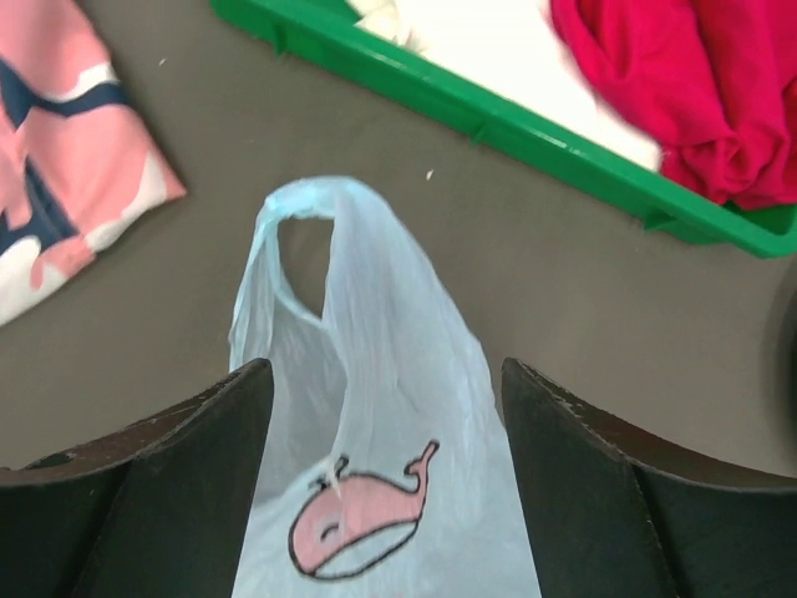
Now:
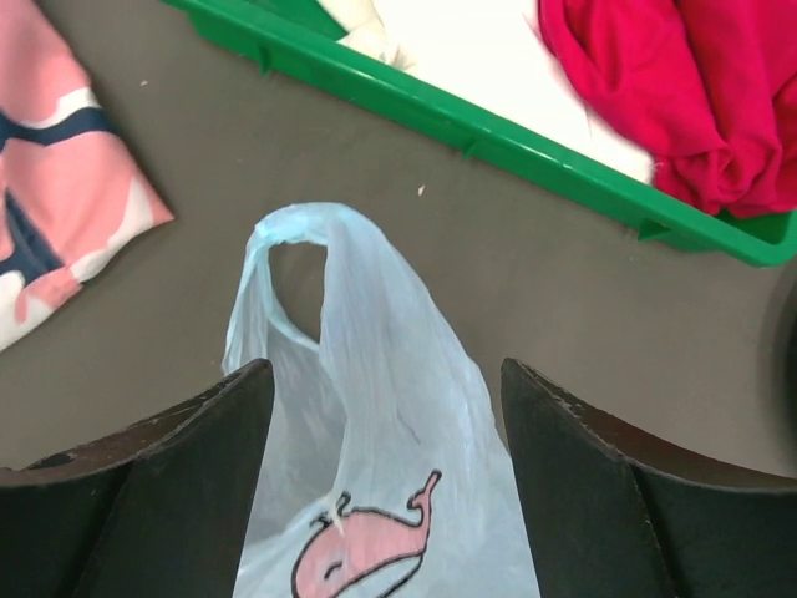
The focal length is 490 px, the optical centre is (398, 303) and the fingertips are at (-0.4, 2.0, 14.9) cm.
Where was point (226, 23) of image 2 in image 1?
[243, 2]
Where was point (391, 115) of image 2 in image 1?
[403, 99]
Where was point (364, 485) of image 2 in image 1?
[362, 449]
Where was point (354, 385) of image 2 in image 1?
[355, 351]
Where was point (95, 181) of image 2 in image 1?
[112, 153]
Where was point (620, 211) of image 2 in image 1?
[627, 199]
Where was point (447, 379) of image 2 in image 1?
[448, 353]
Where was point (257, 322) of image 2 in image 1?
[264, 296]
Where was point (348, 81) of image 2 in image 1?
[361, 64]
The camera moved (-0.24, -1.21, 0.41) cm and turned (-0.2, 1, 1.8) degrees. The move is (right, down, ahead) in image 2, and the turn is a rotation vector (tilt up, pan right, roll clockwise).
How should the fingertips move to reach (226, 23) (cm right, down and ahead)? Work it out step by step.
Same point in image 1: (243, 2)
Lens distortion: small
Without the rotation = (243, 2) rotated by (0.2, -1, -1.8) degrees = (224, 3)
Disparity in y = 3 - 23 = -20 px
Pixels from centre = 3 - 303 = -300 px
Depth = (focal length × move down - pixels from centre × move ahead) / disparity = (490 × (-1.21) - (-300) × 0.41) / (-20) = (-592.9 - (-123)) / (-20) = -469.9 / (-20) = 23.5 cm
Right of the camera ≈ -8.4 cm
Down from the camera ≈ -13.6 cm
Offset = (right, down, depth) - fingertips = (-8.4, -13.6, 23.5) - (-0.4, 2.0, 14.9) = (-8.0, -15.6, 8.6) cm
Between the fingers? no
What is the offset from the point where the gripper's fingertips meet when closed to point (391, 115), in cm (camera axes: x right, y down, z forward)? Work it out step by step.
Same point in image 1: (403, 99)
Lens distortion: small
Without the rotation = (403, 99) rotated by (0.2, -1, -1.8) degrees = (388, 97)
Disparity in y = 97 - 115 = -18 px
Pixels from centre = 97 - 303 = -206 px
Depth = (focal length × move down - pixels from centre × move ahead) / disparity = (490 × (-1.21) - (-206) × 0.41) / (-18) = (-592.9 - (-84.46)) / (-18) = -508.44 / (-18) = 28.2 cm
Right of the camera = (x - centre x) × depth / focal length = (391 - 398) × 28.2 / 490 = -0.4 cm
Down from the camera = (y - centre y) × depth / focal length = (115 - 303) × 28.2 / 490 = -10.8 cm
Offset = (right, down, depth) - fingertips = (-0.4, -10.8, 28.2) - (-0.4, 2.0, 14.9) = (0.0, -12.8, 13.3) cm
Between the fingers? no
